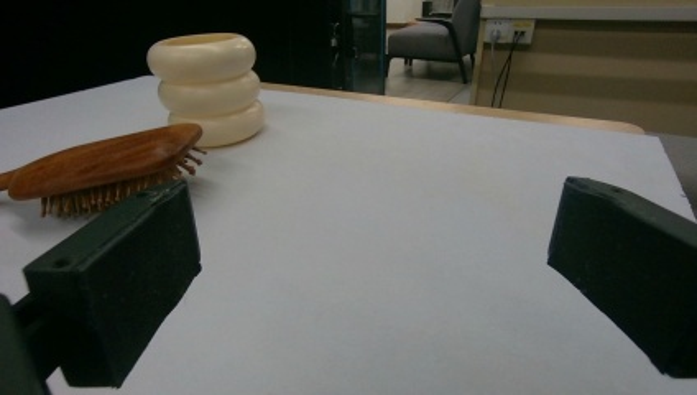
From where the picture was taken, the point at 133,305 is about 65 millimetres away.
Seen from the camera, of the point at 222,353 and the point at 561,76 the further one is the point at 561,76.
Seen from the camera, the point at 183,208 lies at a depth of 83 millimetres.
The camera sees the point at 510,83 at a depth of 1424 millimetres.
